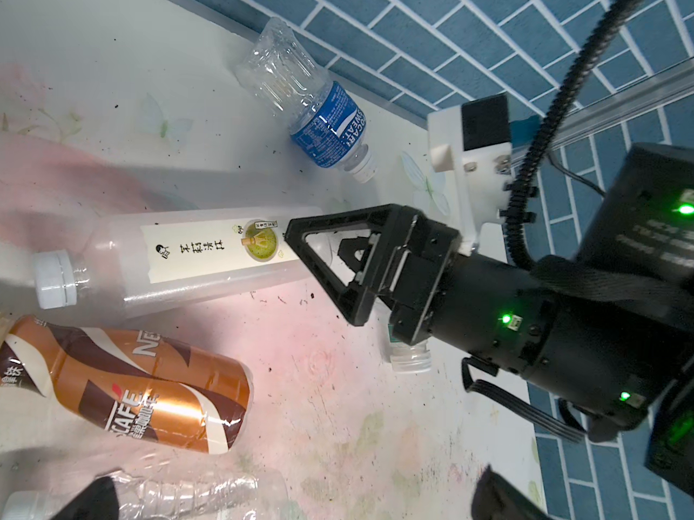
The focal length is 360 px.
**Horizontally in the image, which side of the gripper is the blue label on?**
right

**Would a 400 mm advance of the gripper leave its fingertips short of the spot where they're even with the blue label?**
nope

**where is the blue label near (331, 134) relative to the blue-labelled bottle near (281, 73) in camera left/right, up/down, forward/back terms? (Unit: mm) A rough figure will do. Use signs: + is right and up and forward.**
(47, -42, 22)

